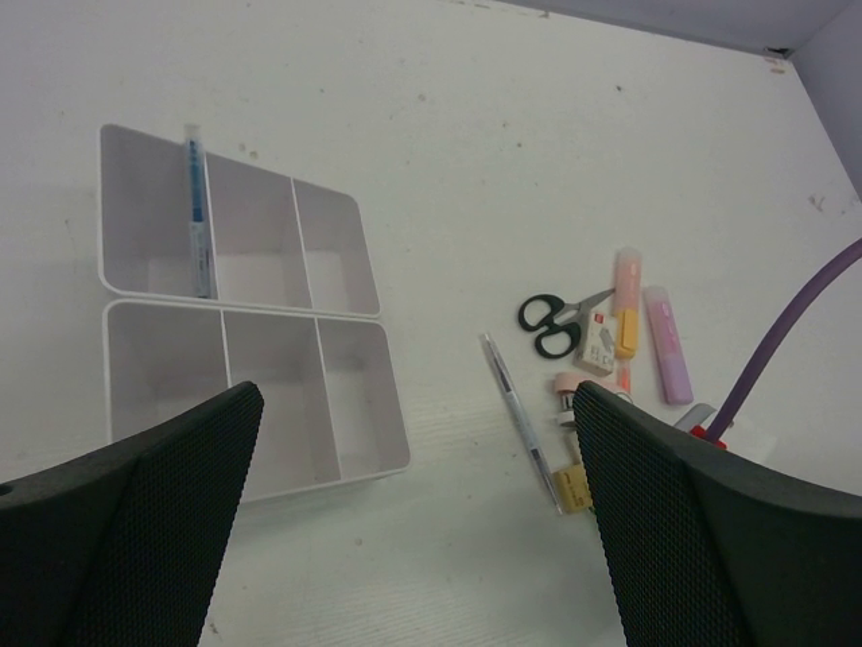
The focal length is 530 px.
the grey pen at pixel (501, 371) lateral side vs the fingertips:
right
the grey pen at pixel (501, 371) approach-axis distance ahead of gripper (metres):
0.18
